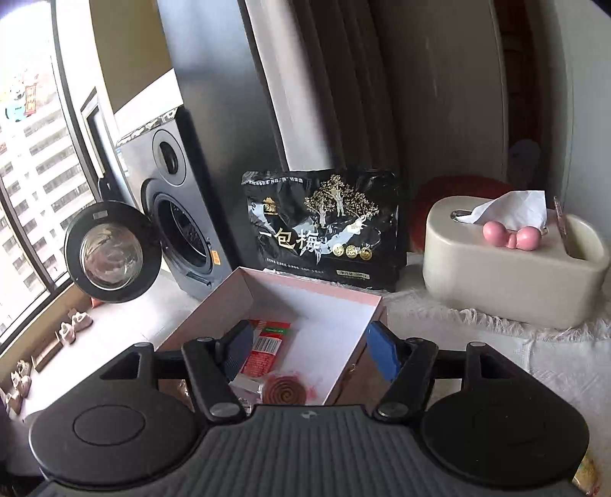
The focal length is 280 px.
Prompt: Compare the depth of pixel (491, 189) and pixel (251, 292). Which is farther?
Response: pixel (491, 189)

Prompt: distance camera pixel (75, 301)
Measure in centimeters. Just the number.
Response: 139.4

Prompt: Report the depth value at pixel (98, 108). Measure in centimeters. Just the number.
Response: 102.1

